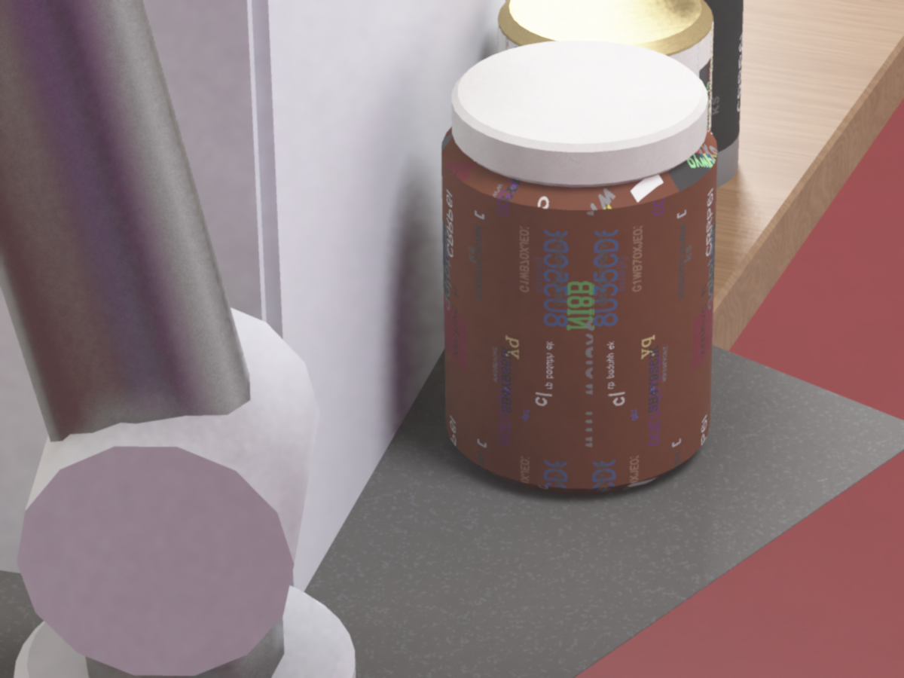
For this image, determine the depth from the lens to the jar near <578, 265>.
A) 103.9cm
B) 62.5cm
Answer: A
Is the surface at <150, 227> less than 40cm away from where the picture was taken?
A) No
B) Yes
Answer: A
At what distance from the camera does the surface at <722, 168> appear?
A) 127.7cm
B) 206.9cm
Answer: A
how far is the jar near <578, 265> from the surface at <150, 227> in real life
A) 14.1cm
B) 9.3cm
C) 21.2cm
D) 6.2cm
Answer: C
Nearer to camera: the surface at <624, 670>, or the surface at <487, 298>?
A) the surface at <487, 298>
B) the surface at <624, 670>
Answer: A
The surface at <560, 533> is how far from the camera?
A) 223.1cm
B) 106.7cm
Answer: B
